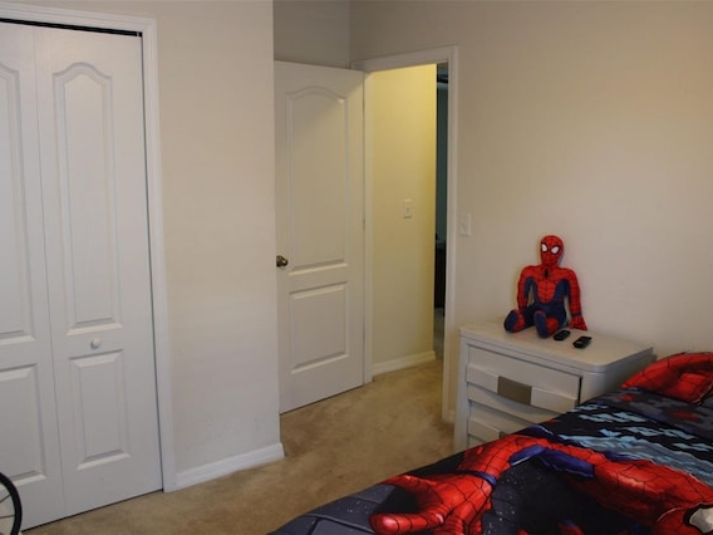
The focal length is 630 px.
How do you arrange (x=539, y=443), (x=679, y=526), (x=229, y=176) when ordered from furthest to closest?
1. (x=229, y=176)
2. (x=539, y=443)
3. (x=679, y=526)

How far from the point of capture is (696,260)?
2385 mm

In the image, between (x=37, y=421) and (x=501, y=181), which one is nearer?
(x=37, y=421)

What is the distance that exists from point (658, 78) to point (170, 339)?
7.30ft

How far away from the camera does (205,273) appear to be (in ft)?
8.81

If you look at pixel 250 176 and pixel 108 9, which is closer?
pixel 108 9

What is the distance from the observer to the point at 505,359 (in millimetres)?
2632

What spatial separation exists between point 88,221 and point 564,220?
2.01 meters

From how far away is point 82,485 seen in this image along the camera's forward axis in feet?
8.27

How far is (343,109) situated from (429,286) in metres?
1.45

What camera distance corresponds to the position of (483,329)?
9.17 feet

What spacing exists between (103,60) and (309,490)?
6.38 ft

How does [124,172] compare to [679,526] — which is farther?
[124,172]

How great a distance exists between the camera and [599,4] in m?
2.59

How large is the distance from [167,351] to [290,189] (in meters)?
1.24

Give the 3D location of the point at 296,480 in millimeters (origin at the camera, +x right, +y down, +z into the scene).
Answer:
(-269, 959, 2820)

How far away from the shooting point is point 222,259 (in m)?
2.73

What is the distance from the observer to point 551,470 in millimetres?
1625

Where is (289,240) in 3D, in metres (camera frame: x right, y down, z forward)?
(-0.38, -0.15, 3.50)

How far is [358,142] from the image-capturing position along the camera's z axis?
3779 millimetres

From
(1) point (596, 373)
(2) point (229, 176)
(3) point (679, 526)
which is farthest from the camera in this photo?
(2) point (229, 176)

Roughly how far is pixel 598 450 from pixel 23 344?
2.01 m

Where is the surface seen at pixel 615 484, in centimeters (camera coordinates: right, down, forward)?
(63, 52, 152)
